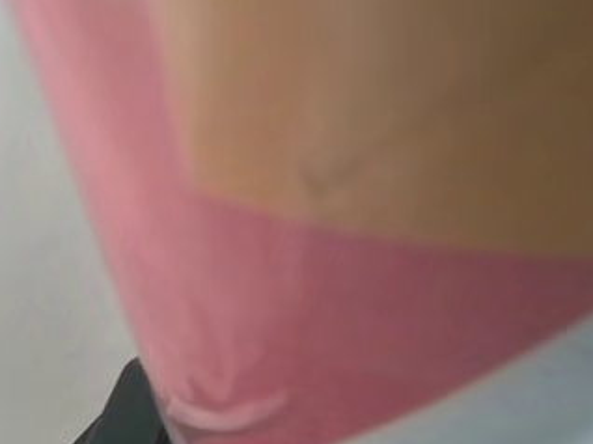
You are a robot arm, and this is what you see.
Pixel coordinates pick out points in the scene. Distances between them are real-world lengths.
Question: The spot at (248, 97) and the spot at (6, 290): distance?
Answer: About 4 inches apart.

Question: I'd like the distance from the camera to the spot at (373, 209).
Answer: Around 2 inches.

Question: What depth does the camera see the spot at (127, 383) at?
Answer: I'd say 3 inches.

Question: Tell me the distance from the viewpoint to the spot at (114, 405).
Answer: 3 inches or so.

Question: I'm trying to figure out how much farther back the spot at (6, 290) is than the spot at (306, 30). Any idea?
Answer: 4 inches, approximately.

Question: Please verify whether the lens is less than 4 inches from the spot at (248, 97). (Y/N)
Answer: Y

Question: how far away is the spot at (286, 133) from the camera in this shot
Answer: Approximately 2 inches.

